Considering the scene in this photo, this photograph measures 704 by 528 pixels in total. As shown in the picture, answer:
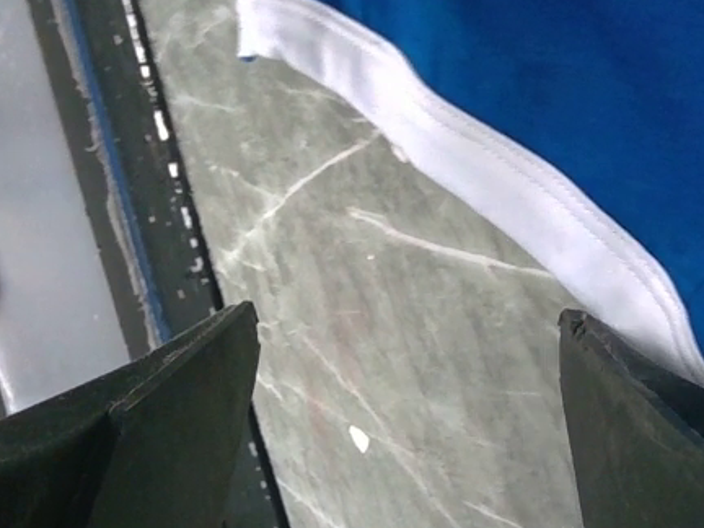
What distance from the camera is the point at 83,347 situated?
18.90 inches

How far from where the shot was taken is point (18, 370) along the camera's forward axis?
2.202 ft

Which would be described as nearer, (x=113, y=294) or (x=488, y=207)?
(x=488, y=207)

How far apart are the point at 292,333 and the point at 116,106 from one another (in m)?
0.154

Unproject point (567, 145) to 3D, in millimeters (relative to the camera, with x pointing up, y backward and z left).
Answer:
(25, -142, -45)

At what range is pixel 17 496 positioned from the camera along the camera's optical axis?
0.070 meters

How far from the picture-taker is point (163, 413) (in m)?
0.103

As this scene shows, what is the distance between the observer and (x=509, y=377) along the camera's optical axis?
0.600ft

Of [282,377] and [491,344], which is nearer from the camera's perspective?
[491,344]

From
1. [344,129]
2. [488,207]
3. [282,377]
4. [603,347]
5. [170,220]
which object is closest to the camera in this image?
[603,347]

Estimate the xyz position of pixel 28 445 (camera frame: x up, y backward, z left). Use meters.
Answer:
(-0.019, -0.081, 0.035)

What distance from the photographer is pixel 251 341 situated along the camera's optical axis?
0.150 metres

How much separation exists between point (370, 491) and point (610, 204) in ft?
0.498

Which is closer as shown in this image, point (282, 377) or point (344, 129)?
point (344, 129)

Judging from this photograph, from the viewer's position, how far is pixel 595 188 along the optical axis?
5.50 inches

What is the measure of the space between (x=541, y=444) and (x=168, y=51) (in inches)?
8.41

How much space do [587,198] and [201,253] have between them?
0.205 meters

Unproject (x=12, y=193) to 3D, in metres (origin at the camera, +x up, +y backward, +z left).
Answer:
(0.051, -0.530, 0.240)

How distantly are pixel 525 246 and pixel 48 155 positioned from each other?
0.361 meters

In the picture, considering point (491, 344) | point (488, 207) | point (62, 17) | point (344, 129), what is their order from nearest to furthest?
1. point (488, 207)
2. point (491, 344)
3. point (344, 129)
4. point (62, 17)

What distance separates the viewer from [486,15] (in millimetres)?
148

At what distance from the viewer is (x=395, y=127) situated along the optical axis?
0.581 feet

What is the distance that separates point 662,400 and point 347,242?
144 mm
